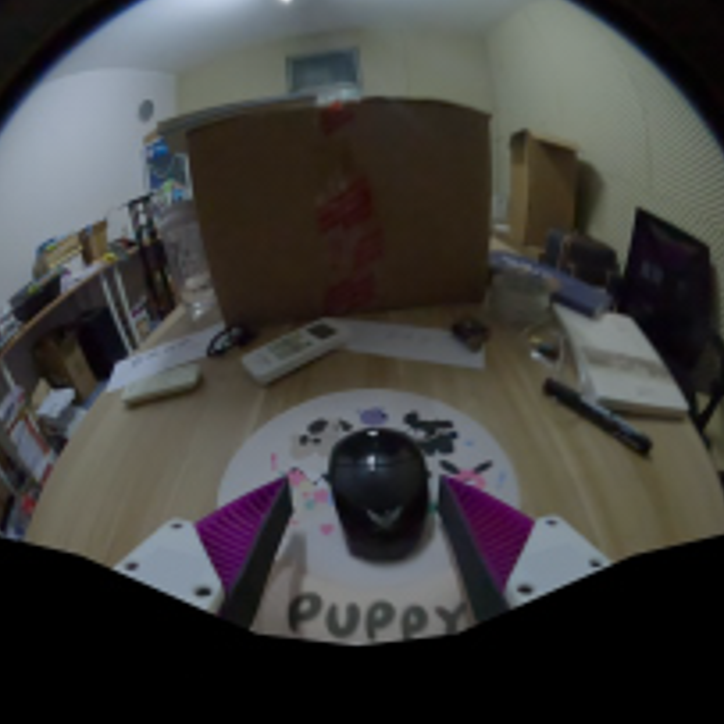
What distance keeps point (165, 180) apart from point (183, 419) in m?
3.383

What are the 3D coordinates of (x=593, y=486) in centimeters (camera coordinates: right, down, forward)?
(19.5, 10.4, 18.9)

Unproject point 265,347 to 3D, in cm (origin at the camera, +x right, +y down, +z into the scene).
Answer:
(-12.0, -1.8, 37.7)

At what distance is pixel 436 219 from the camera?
394 mm

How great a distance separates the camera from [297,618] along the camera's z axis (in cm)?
12.2

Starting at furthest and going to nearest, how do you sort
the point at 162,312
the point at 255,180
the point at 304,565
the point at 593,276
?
the point at 162,312 > the point at 593,276 > the point at 255,180 > the point at 304,565

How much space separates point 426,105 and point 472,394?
1.223 feet

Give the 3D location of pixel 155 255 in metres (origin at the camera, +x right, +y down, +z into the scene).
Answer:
(-1.682, -0.877, 2.018)

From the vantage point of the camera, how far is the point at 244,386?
0.340m

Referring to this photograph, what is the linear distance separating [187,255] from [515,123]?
3399 millimetres

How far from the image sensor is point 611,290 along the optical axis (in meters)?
0.909

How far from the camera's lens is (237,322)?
447 mm

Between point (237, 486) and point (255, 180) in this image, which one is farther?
point (255, 180)

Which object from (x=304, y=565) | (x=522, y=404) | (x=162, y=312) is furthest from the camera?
(x=162, y=312)

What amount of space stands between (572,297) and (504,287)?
0.135 m

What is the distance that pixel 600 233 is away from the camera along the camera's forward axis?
144.0 cm

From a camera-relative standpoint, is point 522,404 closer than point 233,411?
Yes

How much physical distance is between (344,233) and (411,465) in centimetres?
32.1

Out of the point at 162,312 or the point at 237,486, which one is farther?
the point at 162,312

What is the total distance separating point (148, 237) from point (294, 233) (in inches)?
95.05

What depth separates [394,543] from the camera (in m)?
0.161

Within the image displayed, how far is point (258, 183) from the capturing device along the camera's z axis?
33.9cm

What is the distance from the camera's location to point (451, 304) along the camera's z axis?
47.6cm
